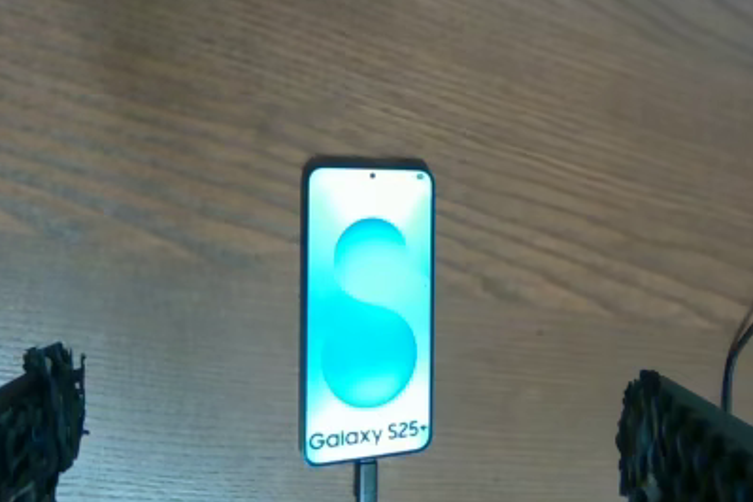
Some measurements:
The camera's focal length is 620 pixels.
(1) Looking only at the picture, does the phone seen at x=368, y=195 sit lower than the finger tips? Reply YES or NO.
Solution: NO
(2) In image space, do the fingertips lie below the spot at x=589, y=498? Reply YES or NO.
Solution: NO
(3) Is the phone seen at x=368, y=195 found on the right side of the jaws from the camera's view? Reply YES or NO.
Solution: YES
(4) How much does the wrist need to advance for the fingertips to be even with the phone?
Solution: ~22.7 cm
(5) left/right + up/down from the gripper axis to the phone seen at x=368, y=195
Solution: right 1.0 cm, then down 7.5 cm
